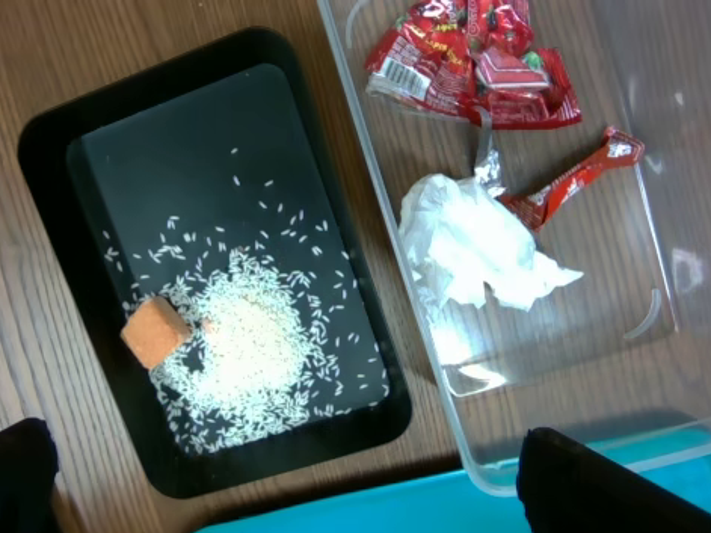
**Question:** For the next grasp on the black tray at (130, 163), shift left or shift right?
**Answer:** left

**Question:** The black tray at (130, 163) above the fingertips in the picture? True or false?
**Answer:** true

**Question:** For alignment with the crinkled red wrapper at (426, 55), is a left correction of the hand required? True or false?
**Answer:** false

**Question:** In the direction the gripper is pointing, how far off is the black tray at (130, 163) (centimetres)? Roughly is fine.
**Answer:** 27 centimetres

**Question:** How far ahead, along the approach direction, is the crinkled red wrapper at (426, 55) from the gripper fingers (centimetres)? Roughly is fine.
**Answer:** 26 centimetres

